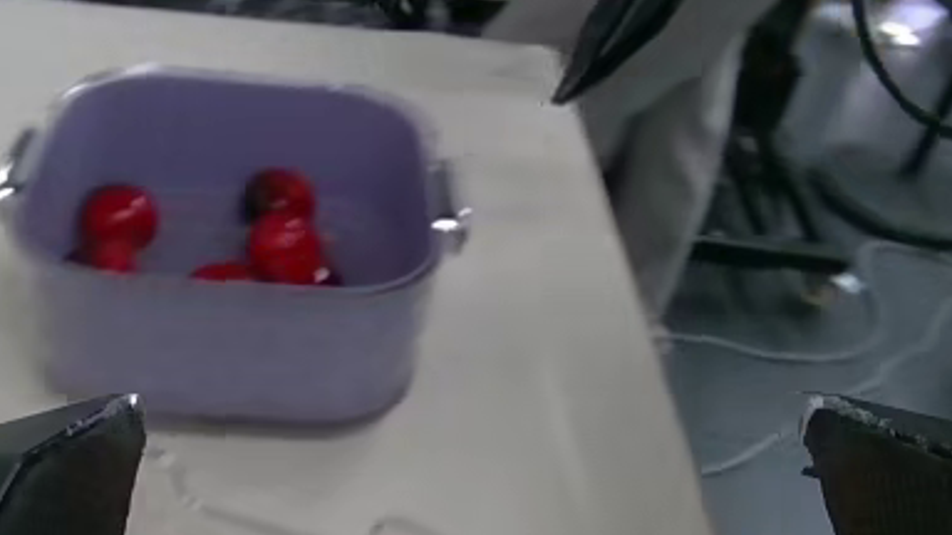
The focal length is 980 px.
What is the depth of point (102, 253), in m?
0.384
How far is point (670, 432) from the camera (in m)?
0.385
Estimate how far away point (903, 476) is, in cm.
8.2
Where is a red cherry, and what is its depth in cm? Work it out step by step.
Pixel: (117, 211)
Endpoints: (80, 217), (157, 217)
Span in the image = 157 - 80 = 77 px
Real span ~ 3.0 cm
Distance = focal length * real span / span in the image = 980 * 3.0 / 77 = 38.2 cm
